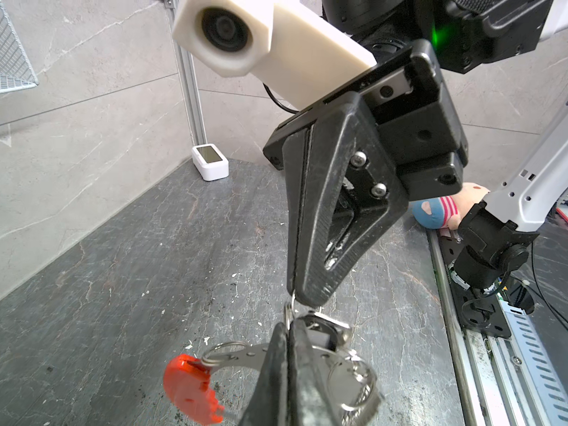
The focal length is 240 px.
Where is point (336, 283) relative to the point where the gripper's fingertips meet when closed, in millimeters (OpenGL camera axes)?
(22, 18, -9)

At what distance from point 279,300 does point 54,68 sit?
21.80 inches

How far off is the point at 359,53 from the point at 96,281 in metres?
0.526

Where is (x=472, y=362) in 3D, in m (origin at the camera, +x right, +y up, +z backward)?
(0.275, -0.203, -0.350)

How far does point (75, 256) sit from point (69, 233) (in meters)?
0.067

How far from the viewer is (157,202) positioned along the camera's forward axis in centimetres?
60.4

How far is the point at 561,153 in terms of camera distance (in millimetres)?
280

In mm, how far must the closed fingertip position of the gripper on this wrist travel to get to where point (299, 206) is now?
51

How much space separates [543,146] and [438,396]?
0.331 metres

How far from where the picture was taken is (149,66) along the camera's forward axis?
600mm

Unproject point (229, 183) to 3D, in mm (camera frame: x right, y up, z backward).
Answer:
(-151, 80, -676)

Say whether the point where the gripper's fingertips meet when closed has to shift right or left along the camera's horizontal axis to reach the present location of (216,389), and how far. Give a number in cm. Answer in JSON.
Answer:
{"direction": "left", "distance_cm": 8.8}

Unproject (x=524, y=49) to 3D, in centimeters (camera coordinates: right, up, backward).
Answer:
(16.9, 10.7, -15.7)

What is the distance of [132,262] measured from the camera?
469mm

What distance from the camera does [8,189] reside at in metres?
0.407

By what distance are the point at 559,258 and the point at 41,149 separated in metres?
1.035

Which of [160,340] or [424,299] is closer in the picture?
[160,340]

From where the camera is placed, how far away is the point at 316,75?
0.119 meters

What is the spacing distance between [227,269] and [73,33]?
0.500 meters

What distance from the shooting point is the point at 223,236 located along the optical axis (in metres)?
0.525

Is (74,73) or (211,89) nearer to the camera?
(74,73)

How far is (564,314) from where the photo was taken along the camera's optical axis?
40.0 centimetres

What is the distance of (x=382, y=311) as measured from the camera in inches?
15.83

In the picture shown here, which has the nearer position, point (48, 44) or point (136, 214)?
point (48, 44)

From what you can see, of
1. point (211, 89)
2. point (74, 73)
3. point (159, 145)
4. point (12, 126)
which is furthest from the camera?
point (211, 89)

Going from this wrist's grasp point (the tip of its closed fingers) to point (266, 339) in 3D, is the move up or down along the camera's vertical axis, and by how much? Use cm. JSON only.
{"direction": "down", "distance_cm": 13.0}

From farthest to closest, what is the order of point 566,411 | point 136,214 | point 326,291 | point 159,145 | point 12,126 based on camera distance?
point 159,145 → point 136,214 → point 12,126 → point 566,411 → point 326,291
